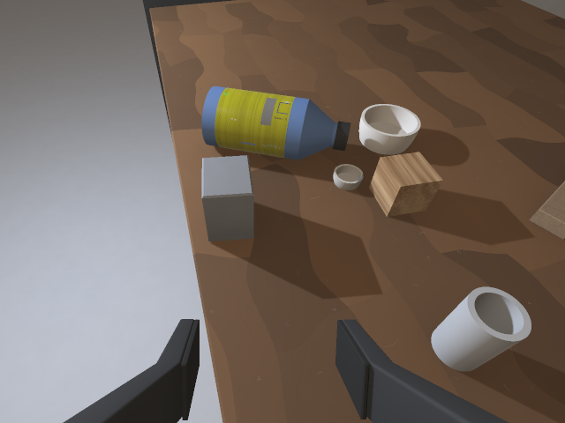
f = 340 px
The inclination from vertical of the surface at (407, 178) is 90°.
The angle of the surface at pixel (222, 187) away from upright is 90°.
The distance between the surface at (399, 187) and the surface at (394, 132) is 5in.
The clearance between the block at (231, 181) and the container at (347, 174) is 4in.
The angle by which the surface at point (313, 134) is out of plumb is 24°.
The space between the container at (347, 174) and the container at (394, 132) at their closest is 2in.
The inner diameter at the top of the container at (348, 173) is 1in.
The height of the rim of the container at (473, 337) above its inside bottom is 2in.
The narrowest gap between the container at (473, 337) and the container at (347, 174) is 6in.
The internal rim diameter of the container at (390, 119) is 2in.
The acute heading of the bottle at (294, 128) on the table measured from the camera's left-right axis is 12°.
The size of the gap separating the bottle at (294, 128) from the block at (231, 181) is 2in.
